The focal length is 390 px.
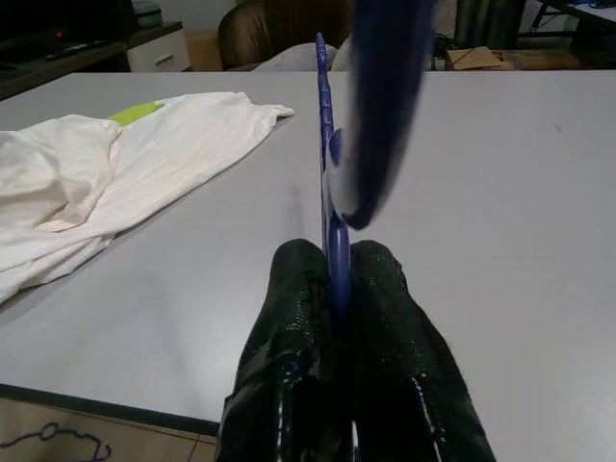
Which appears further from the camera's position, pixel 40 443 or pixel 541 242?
pixel 541 242

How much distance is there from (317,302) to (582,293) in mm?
257

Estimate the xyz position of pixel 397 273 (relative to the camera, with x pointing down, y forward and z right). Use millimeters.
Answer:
(9, 80, 19)

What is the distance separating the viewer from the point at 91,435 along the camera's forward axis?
7.73 inches

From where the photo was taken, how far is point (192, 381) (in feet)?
0.717

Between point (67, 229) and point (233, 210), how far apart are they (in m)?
0.141

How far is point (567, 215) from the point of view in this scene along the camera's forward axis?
1.051 ft

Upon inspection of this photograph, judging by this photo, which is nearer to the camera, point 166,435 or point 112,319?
point 166,435

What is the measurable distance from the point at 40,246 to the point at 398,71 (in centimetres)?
33.2

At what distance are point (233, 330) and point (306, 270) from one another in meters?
0.181

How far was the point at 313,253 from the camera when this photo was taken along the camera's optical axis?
0.087 m

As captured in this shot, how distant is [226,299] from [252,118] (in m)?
0.323

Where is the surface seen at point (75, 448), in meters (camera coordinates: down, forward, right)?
(0.108, 0.192, -0.112)

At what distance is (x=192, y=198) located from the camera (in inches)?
14.94

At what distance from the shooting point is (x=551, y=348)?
0.725ft

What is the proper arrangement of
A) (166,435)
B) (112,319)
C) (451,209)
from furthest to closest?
(451,209) → (112,319) → (166,435)

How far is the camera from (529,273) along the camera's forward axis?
26.9cm

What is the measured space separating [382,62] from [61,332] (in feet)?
0.896

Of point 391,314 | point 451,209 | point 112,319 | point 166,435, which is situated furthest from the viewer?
point 451,209

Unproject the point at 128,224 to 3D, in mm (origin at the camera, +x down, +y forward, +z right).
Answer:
(-3, 338, -152)

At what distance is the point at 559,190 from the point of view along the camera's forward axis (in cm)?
35.1

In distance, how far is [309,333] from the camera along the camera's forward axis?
0.064 meters

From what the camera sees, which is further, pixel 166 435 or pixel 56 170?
pixel 56 170
